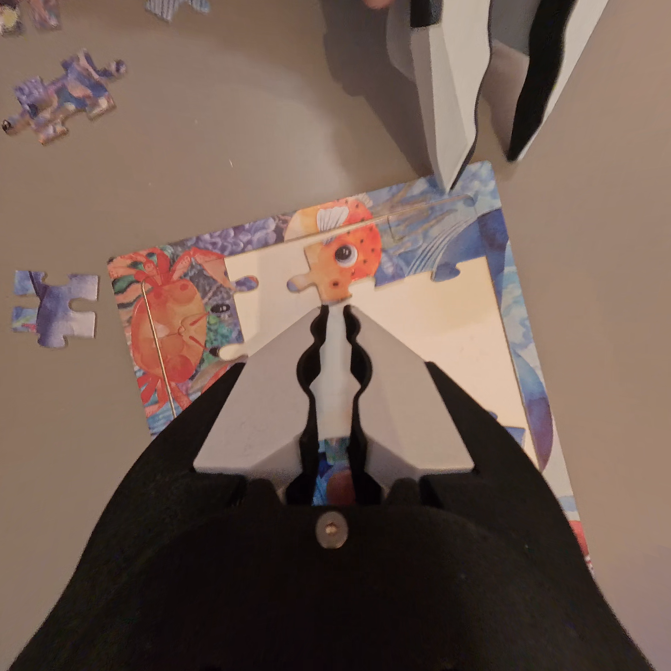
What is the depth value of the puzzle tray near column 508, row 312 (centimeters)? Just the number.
15.3
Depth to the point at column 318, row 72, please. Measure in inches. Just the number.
6.1
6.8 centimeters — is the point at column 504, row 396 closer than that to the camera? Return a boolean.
false
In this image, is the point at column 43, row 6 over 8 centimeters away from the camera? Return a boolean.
true
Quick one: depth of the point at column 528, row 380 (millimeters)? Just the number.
153
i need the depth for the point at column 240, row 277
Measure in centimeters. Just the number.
15.7
